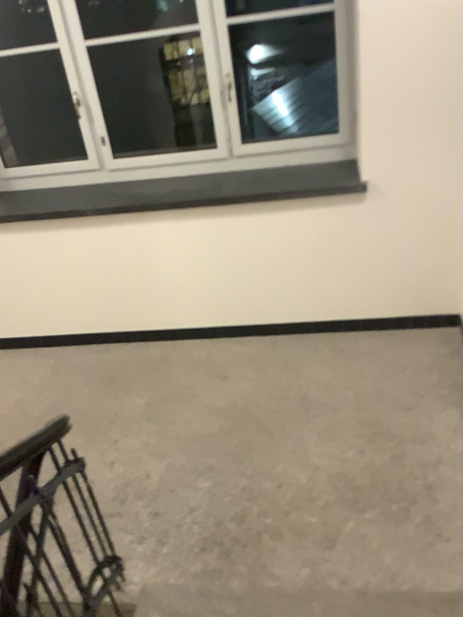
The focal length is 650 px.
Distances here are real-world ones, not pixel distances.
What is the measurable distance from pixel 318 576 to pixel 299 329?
5.96ft

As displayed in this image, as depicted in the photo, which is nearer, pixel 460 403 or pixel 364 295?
pixel 460 403

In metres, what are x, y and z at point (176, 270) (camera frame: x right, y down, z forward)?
(-0.35, -0.24, 4.08)

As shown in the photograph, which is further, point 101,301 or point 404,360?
point 101,301

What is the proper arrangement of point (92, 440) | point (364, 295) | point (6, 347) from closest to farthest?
1. point (92, 440)
2. point (364, 295)
3. point (6, 347)

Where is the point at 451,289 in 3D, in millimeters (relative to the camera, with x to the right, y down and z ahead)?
(1309, -114, 3931)

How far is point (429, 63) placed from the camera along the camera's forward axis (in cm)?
325

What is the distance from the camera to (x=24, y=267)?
417cm

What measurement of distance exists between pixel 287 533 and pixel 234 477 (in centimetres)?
43

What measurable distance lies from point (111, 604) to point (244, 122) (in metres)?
2.70

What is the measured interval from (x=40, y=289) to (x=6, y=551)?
264 cm

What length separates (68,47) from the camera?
11.9 ft

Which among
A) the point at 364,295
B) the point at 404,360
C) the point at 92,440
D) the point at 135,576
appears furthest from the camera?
the point at 364,295

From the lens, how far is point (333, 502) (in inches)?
117

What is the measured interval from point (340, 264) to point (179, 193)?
1044 mm

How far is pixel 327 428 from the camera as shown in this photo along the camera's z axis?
3.39 meters

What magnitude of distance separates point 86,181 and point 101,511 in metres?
1.96

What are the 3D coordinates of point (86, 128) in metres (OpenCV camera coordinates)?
(-0.87, -1.08, 3.91)

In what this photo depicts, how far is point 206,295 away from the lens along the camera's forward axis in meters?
4.15

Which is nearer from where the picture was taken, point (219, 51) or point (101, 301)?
point (219, 51)

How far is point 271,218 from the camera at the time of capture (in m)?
3.82

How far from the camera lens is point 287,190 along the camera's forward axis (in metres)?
3.72

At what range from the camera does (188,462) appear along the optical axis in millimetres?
3302
